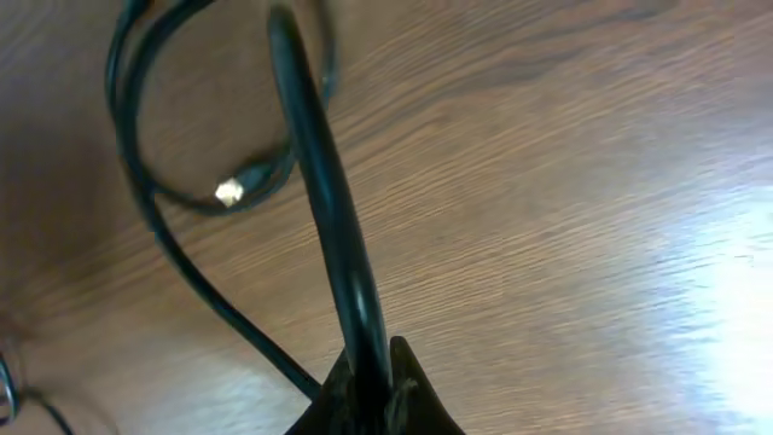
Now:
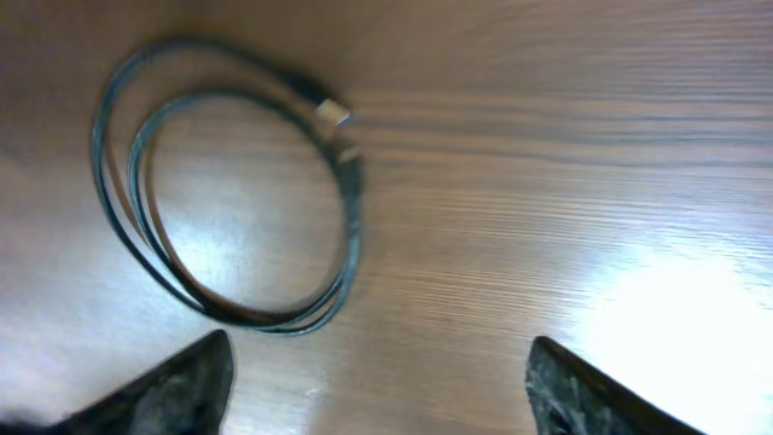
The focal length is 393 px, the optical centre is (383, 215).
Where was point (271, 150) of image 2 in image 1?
[128, 264]
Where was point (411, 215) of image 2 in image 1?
[231, 277]
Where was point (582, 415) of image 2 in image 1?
on the gripper
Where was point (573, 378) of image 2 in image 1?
on the gripper
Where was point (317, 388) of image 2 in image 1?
out of view
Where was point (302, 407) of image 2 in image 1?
out of view
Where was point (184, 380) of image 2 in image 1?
on the gripper
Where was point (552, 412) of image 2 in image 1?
on the gripper
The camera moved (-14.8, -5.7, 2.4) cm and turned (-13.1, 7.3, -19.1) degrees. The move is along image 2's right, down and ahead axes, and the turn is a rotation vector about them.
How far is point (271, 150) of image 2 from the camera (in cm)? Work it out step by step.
In image 1: (128, 264)
Lens distortion: small
Without the rotation = (128, 264) rotated by (13.1, -7.3, 19.1) degrees = (57, 69)
Shift in x = 57 - 271 = -214 px
Pixels from centre = 57 - 383 = -326 px
Depth = (focal length * move right - pixels from centre * move ahead) / shift = (393 * (-14.8) - (-326) * 2.4) / (-214) = (-5816.4 - (-782.4)) / (-214) = -5034 / (-214) = 23.5 cm
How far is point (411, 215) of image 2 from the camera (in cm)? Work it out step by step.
In image 1: (231, 277)
Lens distortion: small
Without the rotation = (231, 277) rotated by (13.1, -7.3, 19.1) degrees = (172, 124)
Shift in x = 172 - 411 = -239 px
Pixels from centre = 172 - 383 = -211 px
Depth = (focal length * move right - pixels from centre * move ahead) / shift = (393 * (-14.8) - (-211) * 2.4) / (-239) = (-5816.4 - (-506.4)) / (-239) = -5310 / (-239) = 22.2 cm
